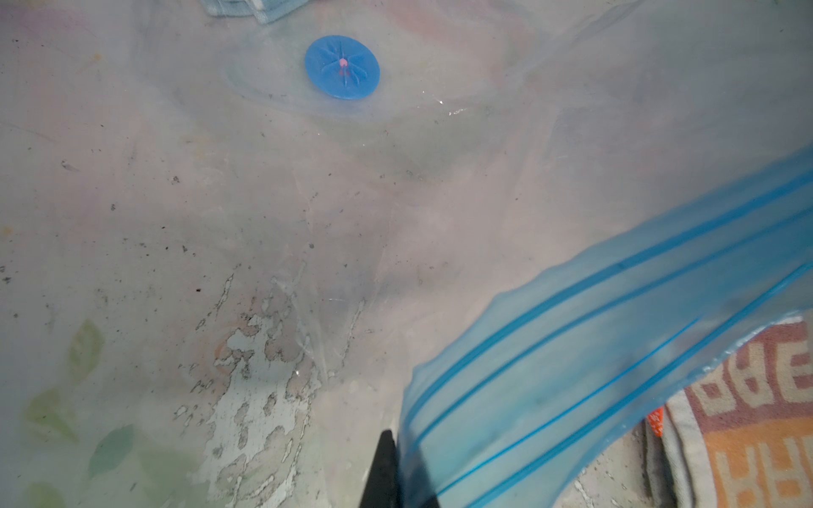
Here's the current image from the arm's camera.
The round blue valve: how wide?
Roughly 2 in
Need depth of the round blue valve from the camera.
Roughly 8 in
